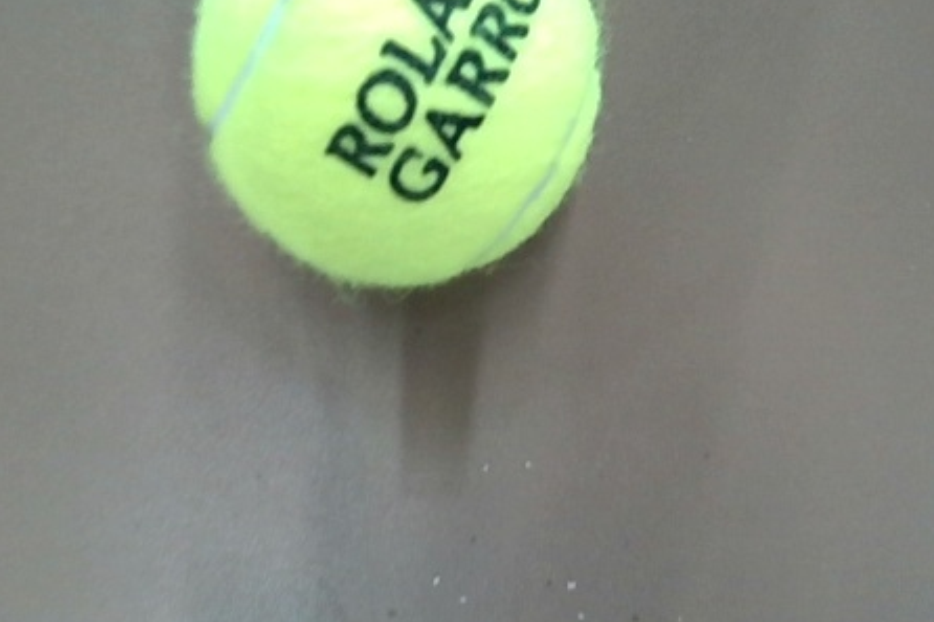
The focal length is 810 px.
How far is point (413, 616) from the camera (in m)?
0.22
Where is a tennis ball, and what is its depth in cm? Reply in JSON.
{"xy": [396, 42], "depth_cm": 10.9}
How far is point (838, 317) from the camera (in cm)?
19.4
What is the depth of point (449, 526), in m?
0.21
